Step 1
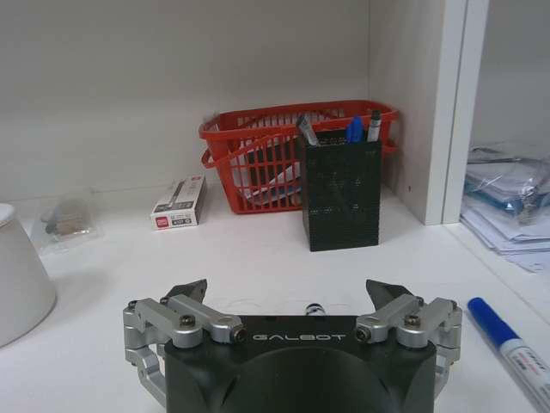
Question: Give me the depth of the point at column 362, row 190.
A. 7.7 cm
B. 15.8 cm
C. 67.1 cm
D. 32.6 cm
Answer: D

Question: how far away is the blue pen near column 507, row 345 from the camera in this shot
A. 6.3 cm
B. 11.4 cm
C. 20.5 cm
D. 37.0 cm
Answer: C

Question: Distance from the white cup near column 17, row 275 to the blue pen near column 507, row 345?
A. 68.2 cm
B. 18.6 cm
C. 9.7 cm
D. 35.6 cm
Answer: D

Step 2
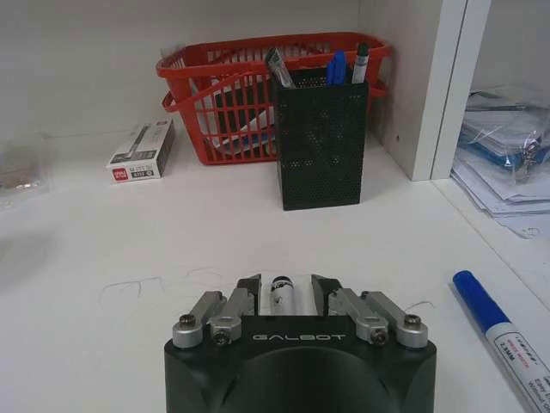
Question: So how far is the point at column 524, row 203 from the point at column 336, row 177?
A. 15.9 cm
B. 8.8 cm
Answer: A

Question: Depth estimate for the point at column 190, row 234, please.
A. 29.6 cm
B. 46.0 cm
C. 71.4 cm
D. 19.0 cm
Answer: A

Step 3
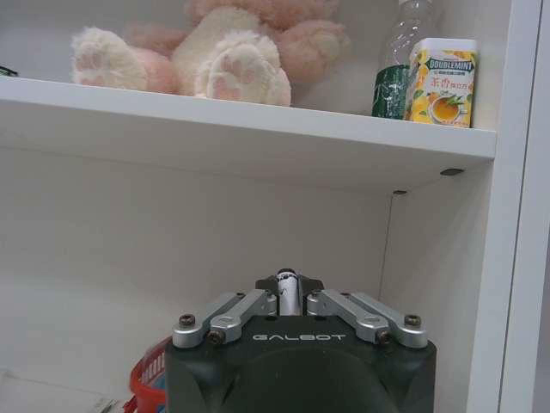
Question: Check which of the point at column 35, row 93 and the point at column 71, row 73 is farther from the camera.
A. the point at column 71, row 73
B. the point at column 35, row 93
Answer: A

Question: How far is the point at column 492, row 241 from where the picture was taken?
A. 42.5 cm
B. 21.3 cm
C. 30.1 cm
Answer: B

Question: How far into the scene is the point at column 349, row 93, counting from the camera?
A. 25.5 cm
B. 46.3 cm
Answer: B

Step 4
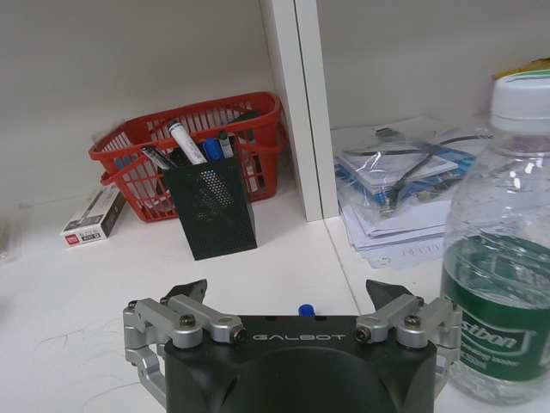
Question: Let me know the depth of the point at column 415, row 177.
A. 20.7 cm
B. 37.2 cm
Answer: B

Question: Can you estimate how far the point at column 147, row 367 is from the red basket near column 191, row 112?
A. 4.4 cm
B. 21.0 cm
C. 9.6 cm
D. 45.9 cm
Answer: D

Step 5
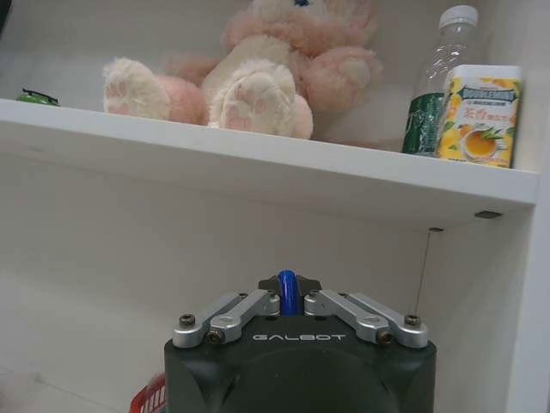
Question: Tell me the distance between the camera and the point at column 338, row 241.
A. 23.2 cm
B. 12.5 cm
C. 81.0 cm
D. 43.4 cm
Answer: D

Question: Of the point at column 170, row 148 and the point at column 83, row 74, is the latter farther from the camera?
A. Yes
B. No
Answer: A

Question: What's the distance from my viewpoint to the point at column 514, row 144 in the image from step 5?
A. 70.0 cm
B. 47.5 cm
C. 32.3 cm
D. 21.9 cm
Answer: D

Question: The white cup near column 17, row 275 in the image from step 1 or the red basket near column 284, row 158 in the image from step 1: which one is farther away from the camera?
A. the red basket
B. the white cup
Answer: A

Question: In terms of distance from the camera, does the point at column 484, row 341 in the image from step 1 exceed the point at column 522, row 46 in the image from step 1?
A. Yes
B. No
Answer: B

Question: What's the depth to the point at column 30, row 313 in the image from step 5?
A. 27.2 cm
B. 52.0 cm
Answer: B

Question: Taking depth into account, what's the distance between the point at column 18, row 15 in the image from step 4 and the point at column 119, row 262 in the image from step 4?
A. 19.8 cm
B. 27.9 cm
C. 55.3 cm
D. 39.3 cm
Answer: D

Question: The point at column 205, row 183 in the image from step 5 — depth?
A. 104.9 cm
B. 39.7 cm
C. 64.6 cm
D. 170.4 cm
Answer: B

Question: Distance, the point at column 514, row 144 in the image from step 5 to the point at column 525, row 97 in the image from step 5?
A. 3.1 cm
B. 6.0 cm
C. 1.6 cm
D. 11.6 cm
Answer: A

